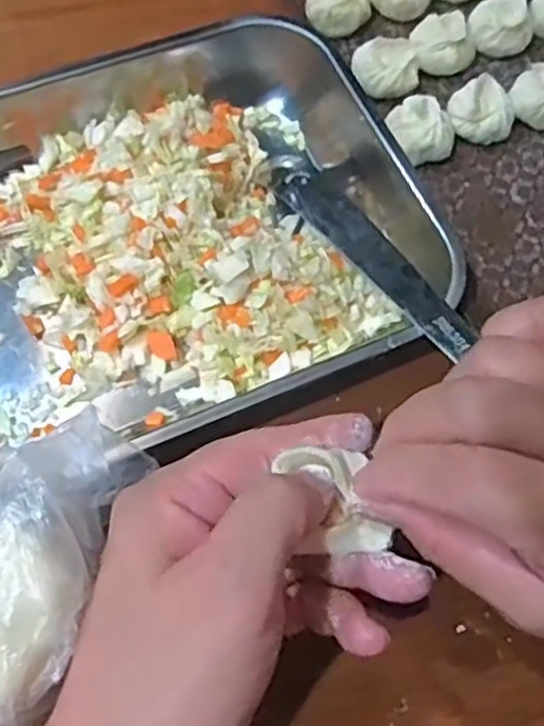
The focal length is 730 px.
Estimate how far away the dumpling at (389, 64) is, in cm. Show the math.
Endpoints: (350, 67), (419, 67)
True size ≈ 3.6 cm
Size in the image = 419 − 350 = 69 px
Depth = focal length × true size ÷ size in the image = 730 × 3.6 ÷ 69 = 38.1 cm
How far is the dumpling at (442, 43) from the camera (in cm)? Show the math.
Endpoints: (432, 13), (452, 75)
True size ≈ 3.5 cm
Size in the image = √((452 − 432)² + (75 − 13)²) = 65 px
Depth = focal length × true size ÷ size in the image = 730 × 3.5 ÷ 65 = 39.3 cm
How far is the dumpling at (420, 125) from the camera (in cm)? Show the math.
Endpoints: (404, 98), (444, 159)
True size ≈ 3.6 cm
Size in the image = √((444 − 404)² + (159 − 98)²) = 73 px
Depth = focal length × true size ÷ size in the image = 730 × 3.6 ÷ 73 = 36.0 cm
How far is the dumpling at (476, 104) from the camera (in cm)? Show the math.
Endpoints: (470, 80), (497, 142)
True size ≈ 3.4 cm
Size in the image = √((497 − 470)² + (142 − 80)²) = 68 px
Depth = focal length × true size ÷ size in the image = 730 × 3.4 ÷ 68 = 36.5 cm
